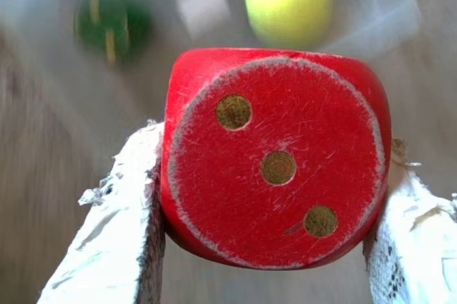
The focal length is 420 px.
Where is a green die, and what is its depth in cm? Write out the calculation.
Position in the image: (111, 17)
Opposite edges: (81, 3), (141, 45)
Apparent span = √((141 − 81)² + (45 − 3)²) = 73 px
Real span ≈ 6.6 cm
Distance = focal length × real span ÷ apparent span = 420 × 6.6 ÷ 73 = 38.0 cm
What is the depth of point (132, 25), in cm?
38.5
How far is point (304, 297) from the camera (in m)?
0.43
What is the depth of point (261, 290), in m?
0.44
